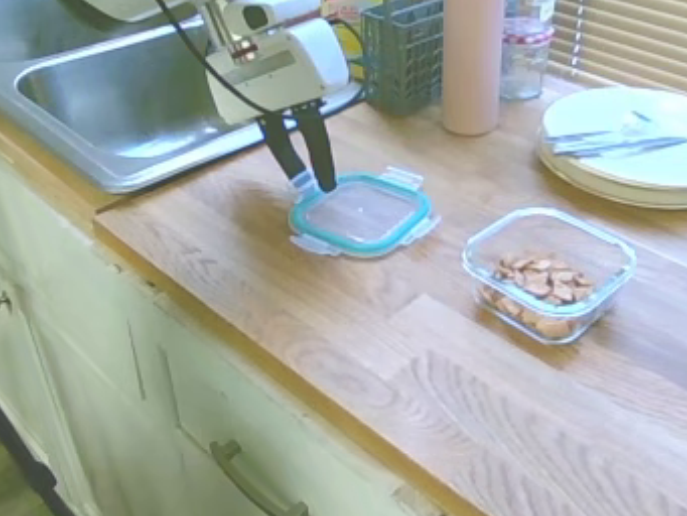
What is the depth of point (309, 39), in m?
0.75
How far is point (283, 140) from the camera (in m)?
0.85
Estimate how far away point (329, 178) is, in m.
0.83
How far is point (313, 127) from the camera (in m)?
0.81
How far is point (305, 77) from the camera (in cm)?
76.4
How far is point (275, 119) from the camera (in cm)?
84.9
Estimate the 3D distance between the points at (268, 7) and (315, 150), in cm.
15.6
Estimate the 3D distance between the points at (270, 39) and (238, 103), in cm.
12.6
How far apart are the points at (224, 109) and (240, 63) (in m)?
0.08
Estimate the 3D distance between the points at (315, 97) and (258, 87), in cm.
6.5
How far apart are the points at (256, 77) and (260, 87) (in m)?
0.01
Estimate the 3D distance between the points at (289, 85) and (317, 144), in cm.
6.9
